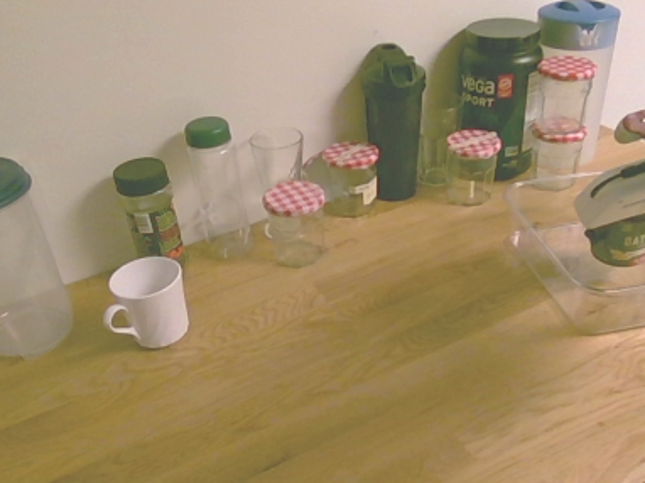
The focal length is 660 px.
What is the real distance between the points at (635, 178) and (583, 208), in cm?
6.1
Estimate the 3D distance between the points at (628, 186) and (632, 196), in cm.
1.2
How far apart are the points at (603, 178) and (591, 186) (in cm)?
1.7
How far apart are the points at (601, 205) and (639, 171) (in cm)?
4.7
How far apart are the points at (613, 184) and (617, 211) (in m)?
0.046
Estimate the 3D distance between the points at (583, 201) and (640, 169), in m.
0.068
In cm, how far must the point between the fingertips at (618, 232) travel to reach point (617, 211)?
15.0
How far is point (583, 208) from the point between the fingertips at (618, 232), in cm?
15.9
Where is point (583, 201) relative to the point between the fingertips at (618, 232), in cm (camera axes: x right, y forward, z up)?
-9.2, -13.3, 2.0
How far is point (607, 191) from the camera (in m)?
0.655
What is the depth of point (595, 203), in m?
0.672
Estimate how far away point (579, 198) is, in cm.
69.4
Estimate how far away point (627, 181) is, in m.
0.650
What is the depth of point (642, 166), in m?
0.636
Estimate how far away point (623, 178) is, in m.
0.635
